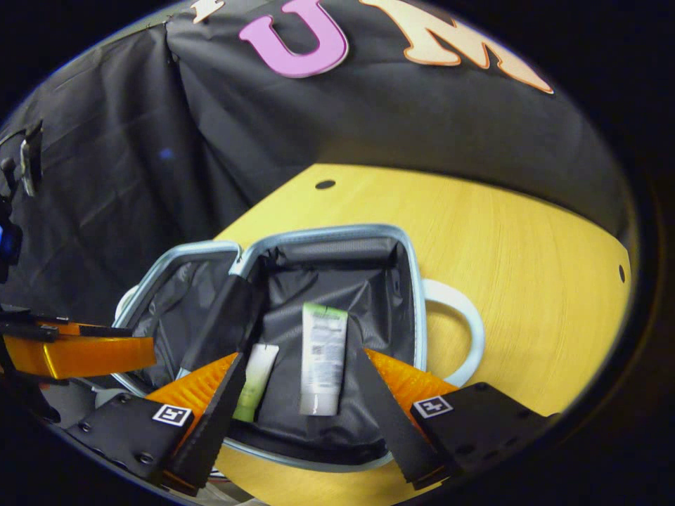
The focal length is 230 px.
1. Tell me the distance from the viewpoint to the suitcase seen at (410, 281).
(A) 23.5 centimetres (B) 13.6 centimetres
A
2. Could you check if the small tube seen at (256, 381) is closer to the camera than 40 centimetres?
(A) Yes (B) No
A
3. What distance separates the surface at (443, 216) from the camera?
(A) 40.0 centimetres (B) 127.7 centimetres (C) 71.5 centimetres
A
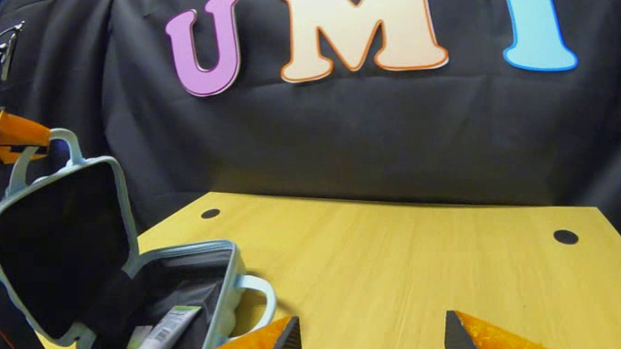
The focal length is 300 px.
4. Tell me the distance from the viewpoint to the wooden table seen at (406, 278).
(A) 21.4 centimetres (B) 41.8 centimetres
B
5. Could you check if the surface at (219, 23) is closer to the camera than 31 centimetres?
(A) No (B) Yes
A
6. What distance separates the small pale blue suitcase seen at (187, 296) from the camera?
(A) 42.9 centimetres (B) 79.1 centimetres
A
